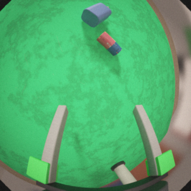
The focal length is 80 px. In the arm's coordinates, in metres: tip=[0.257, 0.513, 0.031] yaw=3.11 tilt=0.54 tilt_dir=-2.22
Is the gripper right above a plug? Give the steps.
Plug: at (96, 14)
Where the gripper would land: (90, 98)
Gap right in the picture ~ -0.004 m
Gap up in the picture ~ 0.163 m
Picture right, in the arm's axes = (cos(yaw), sin(yaw)) = (cos(3.11), sin(3.11)) = (-1.000, 0.032)
Picture up, in the arm's axes = (-sin(yaw), cos(yaw)) = (-0.032, -1.000)
Move = gap right * picture right + gap up * picture up = -0.004 * (-1.000, 0.032) + 0.163 * (-0.032, -1.000) = (-0.001, -0.163) m
New position = tip + move = (0.257, 0.513) + (-0.001, -0.163) = (0.256, 0.350) m
Length of the move = sqrt((-0.001)**2 + (-0.163)**2) = 0.163 m
Lined up (within 0.02 m)? 0.163 >= 0.02, so no
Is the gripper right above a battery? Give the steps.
Battery: at (109, 43)
Where the gripper would land: (90, 98)
Gap right in the picture ~ 0.030 m
Gap up in the picture ~ 0.110 m
Picture right, in the arm's axes = (cos(yaw), sin(yaw)) = (cos(3.11), sin(3.11)) = (-1.000, 0.032)
Picture up, in the arm's axes = (-sin(yaw), cos(yaw)) = (-0.032, -1.000)
Move = gap right * picture right + gap up * picture up = 0.030 * (-1.000, 0.032) + 0.110 * (-0.032, -1.000) = (-0.034, -0.109) m
New position = tip + move = (0.257, 0.513) + (-0.034, -0.109) = (0.223, 0.404) m
Length of the move = sqrt((-0.034)**2 + (-0.109)**2) = 0.114 m
Lined up (within 0.02 m)? 0.114 >= 0.02, so no
